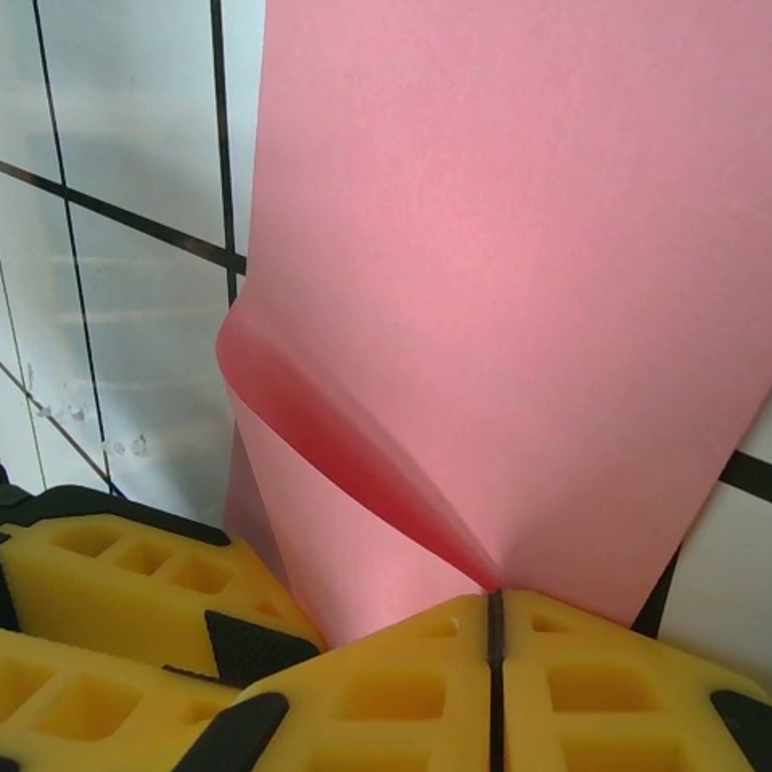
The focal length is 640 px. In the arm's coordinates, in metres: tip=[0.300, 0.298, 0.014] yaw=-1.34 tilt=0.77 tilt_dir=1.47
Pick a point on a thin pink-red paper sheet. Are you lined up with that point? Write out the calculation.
Thin pink-red paper sheet: at (557, 225)
Spot straight below the gripper: (511, 618)
Gap right in the image ≈ 0.009 m
Gap up in the image ≈ 0.057 m
Image right, in the arm's axes = (cos(yaw), sin(yaw)) = (cos(-1.34), sin(-1.34)) = (0.229, -0.973)
Image up, in the arm's axes = (-sin(yaw), cos(yaw)) = (0.973, 0.229)
Move = gap right × image right + gap up × image up = 0.009 × (0.229, -0.973) + 0.057 × (0.973, 0.229) = (0.058, 0.004) m
Target = tip + move = (0.300, 0.298) + (0.058, 0.004) = (0.358, 0.302) m
Distance to move = √(0.058² + 0.004²) = 0.058 m
Lined up (within 0.02 m)? 0.058 ≥ 0.02, so no
